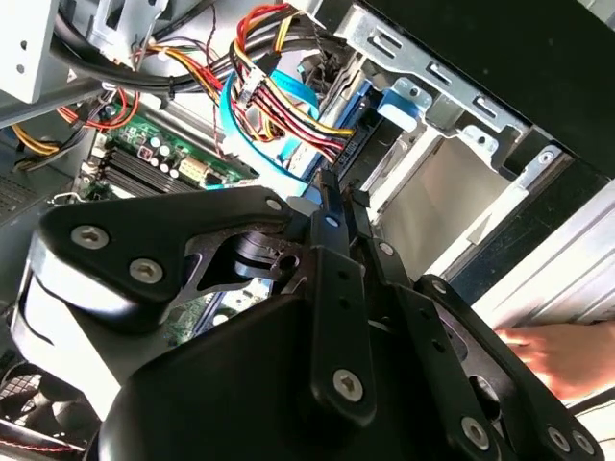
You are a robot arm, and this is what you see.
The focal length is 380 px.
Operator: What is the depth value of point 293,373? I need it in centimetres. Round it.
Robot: I'd estimate 7 cm.
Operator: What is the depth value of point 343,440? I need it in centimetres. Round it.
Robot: I'd estimate 6 cm.
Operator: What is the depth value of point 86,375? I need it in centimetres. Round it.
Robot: I'd estimate 7 cm.
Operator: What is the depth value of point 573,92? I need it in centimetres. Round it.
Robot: I'd estimate 13 cm.
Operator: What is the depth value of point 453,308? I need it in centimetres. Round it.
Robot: I'd estimate 11 cm.
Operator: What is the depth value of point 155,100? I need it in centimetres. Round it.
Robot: I'd estimate 31 cm.
